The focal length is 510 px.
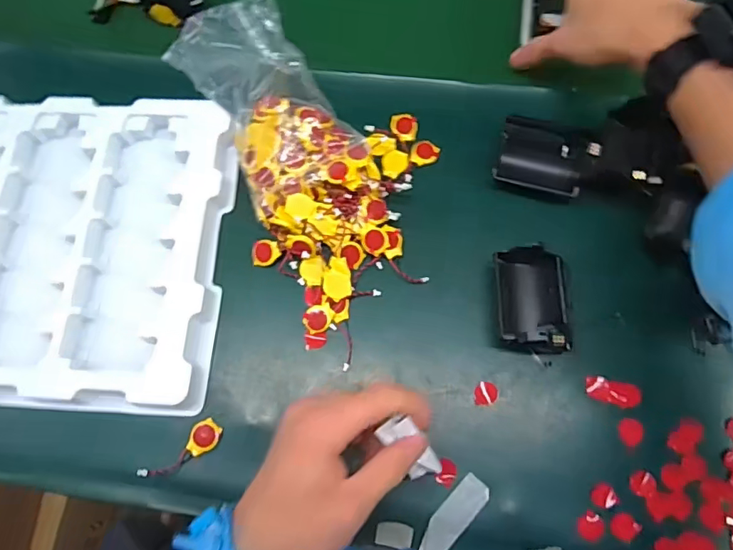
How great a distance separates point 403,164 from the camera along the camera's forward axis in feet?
1.356

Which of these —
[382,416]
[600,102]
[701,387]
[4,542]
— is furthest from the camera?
[4,542]

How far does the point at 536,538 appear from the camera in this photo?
13.17 inches

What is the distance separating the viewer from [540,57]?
0.409m

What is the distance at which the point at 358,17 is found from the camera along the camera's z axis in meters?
0.437

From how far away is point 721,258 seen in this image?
0.257m

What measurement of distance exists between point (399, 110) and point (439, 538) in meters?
0.323

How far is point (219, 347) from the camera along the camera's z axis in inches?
14.96

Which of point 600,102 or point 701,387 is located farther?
point 600,102

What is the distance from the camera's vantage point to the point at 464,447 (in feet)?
1.162

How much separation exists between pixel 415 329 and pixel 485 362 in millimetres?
55

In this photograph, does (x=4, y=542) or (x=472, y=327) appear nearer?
(x=472, y=327)

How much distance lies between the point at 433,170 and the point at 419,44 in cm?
12.4

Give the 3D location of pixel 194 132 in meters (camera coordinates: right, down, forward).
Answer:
(-0.137, -0.113, 0.409)

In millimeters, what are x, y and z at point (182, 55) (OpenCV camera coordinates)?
(-141, -169, 394)

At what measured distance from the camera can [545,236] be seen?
0.383m

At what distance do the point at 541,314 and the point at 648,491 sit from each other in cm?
13.3

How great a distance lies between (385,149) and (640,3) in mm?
196

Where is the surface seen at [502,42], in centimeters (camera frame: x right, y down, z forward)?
(12.4, -21.1, 46.6)

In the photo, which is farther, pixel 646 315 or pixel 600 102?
pixel 600 102

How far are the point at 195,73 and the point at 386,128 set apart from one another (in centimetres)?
15.6

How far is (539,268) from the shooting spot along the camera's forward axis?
0.373 metres

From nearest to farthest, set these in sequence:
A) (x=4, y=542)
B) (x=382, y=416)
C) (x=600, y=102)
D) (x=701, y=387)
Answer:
(x=382, y=416) < (x=701, y=387) < (x=600, y=102) < (x=4, y=542)
